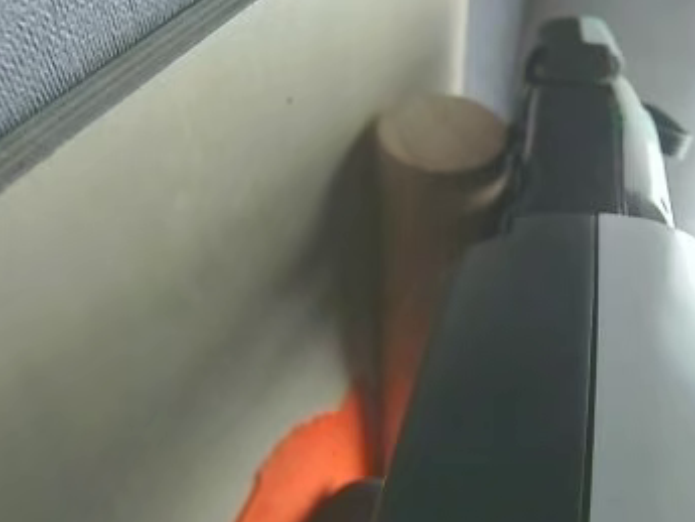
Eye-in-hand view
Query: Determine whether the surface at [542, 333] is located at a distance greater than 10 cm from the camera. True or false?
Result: false
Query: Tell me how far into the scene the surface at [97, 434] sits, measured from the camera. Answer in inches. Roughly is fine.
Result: around 4 in
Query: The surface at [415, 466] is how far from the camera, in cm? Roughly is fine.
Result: around 6 cm
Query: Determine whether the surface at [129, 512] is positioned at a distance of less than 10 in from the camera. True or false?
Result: true
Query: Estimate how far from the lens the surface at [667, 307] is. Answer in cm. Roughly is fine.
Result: around 6 cm
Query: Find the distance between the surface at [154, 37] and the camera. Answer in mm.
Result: around 86 mm
